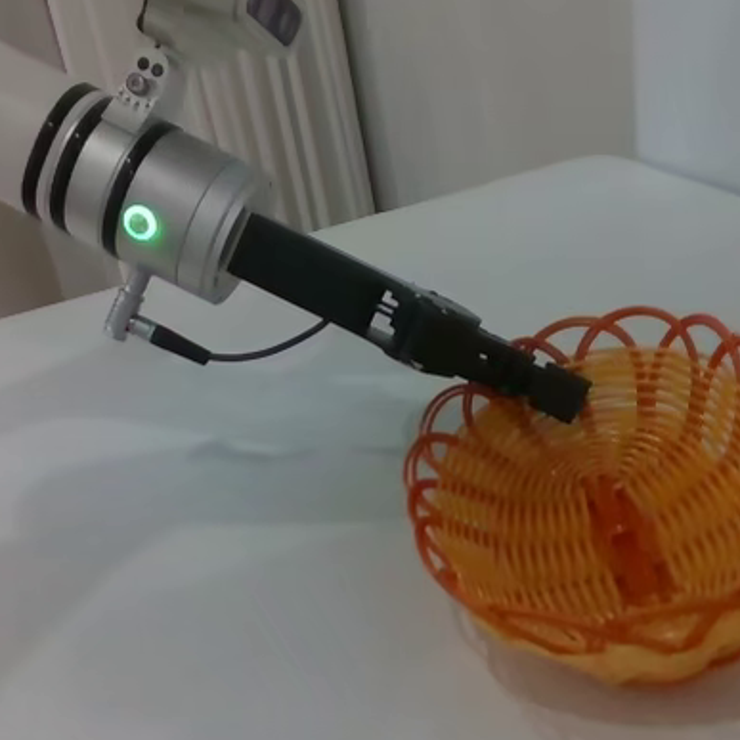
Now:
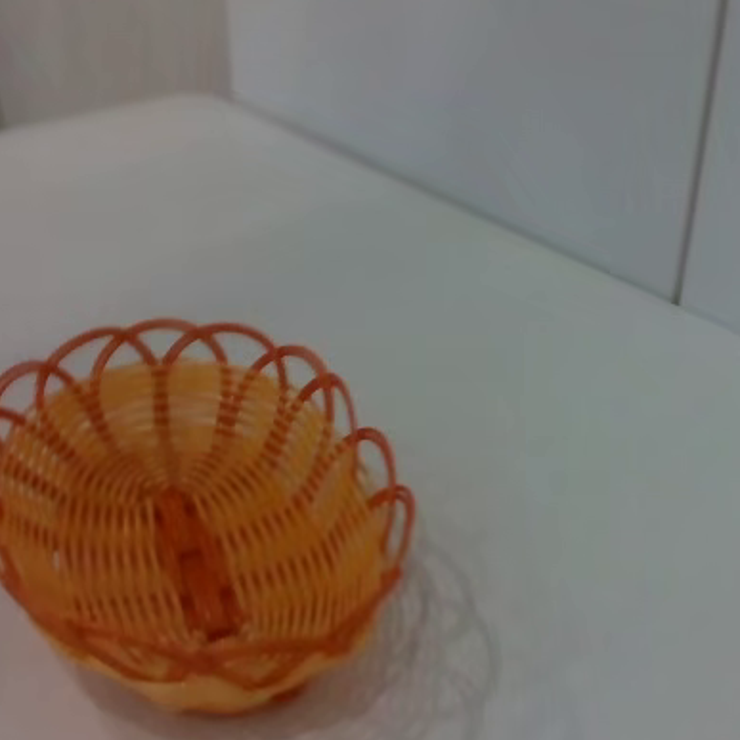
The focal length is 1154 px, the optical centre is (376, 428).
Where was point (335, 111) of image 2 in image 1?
out of view
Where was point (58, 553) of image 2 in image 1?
[498, 552]
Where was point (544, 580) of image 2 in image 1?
out of view
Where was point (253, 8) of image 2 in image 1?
[660, 70]
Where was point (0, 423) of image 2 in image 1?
[436, 446]
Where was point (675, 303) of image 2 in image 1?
out of view
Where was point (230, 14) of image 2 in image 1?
[635, 78]
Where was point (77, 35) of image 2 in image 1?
[472, 125]
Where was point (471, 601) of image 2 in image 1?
out of view
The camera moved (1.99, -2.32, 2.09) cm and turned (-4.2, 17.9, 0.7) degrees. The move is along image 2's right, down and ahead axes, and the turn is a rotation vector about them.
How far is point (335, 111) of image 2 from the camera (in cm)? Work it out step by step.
Match in image 1: out of view, so can't triangulate
Depth by eye ≈ 69.5 cm
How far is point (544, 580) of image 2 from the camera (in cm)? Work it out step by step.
Match in image 1: out of view, so can't triangulate
Depth by eye ≈ 36.5 cm
